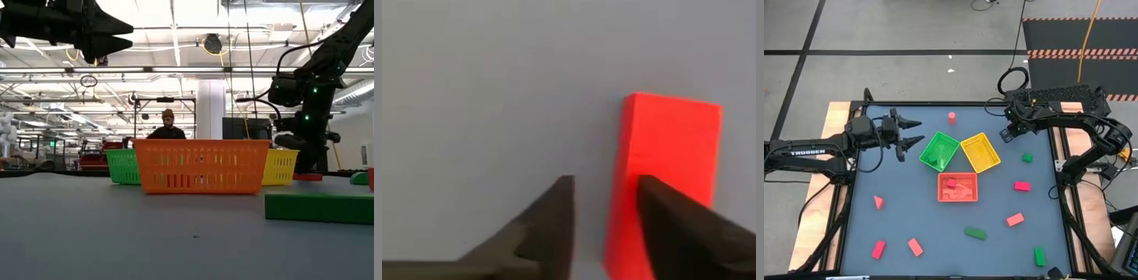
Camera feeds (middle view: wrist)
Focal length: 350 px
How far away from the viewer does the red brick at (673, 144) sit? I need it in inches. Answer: Estimated at 4.0 in.
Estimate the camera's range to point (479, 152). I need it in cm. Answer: 11.0 cm or so.
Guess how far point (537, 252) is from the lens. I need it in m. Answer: Maybe 0.061 m.
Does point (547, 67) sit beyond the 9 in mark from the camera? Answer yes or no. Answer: no
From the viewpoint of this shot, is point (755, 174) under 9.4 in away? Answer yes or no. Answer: yes
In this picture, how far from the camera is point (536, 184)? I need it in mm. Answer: It's roughly 112 mm from the lens.
